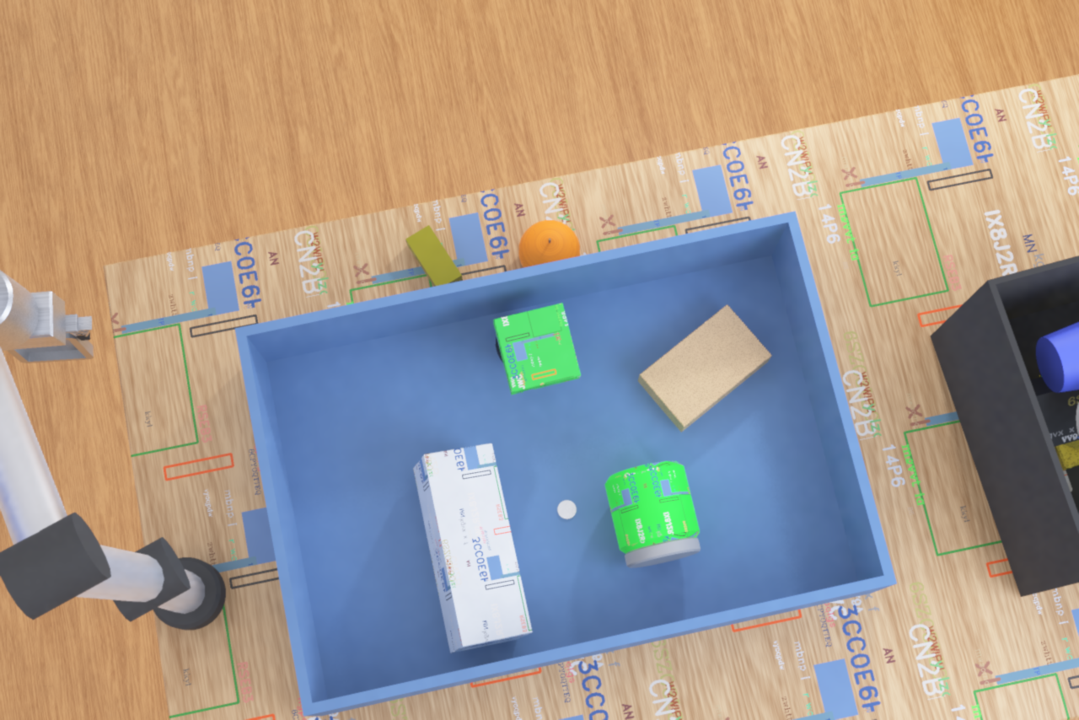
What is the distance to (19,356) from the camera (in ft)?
5.175

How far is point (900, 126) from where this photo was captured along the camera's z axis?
173.1cm

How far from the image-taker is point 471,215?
5.594 feet

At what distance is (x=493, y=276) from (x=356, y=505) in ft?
0.967

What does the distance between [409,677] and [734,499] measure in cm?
39.8

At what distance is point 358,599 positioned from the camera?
1.601 m

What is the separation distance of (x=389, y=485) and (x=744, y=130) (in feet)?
3.924

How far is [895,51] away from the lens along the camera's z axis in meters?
2.603

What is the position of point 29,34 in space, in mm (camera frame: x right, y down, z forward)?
(-890, -567, 2609)

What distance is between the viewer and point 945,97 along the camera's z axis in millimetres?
2584

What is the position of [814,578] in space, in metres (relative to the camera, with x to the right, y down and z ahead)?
(0.296, 0.235, 1.607)

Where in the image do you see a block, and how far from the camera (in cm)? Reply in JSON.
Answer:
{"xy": [433, 257], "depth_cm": 167.0}

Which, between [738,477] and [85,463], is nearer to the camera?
[738,477]

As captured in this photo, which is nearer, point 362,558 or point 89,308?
point 362,558

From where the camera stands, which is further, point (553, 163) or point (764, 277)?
point (553, 163)

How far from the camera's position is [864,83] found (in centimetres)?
259.0

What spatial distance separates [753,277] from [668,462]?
0.843 feet

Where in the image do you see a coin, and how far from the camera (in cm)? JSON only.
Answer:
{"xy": [566, 509], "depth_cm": 162.2}

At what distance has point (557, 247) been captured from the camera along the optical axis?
163.1 cm
